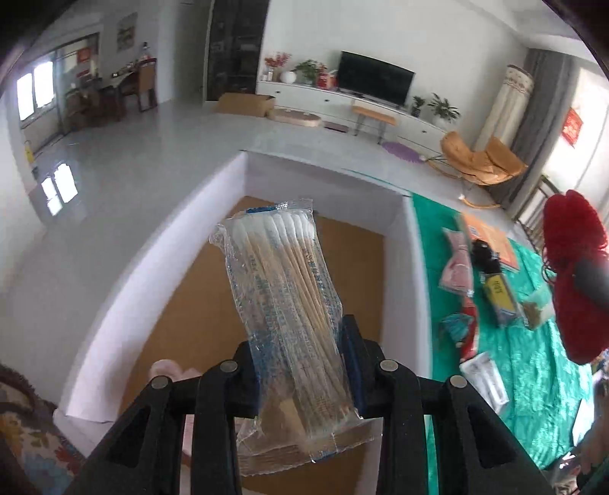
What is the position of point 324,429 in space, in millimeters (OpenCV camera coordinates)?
(7, 74, 85)

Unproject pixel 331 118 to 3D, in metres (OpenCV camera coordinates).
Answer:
(0.277, -1.674, 2.374)

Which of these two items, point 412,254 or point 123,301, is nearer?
point 123,301

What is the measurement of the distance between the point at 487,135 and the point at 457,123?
1.344 feet

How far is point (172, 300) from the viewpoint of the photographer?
27.3 cm

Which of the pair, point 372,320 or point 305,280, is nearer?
point 305,280

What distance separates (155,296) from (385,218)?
381 millimetres

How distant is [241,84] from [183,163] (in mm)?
1630

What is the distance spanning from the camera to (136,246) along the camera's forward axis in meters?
1.042

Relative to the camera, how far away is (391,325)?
280mm

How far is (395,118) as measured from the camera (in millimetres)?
2176

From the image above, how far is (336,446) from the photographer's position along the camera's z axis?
0.290 ft

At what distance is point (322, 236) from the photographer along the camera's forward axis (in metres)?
0.398

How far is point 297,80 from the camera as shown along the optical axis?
2202mm

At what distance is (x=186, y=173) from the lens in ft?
4.853

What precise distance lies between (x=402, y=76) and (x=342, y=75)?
70.3 centimetres

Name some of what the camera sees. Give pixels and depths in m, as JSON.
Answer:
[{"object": "open white box", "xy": [152, 267], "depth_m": 0.225}]

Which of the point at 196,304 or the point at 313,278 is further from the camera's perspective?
the point at 196,304
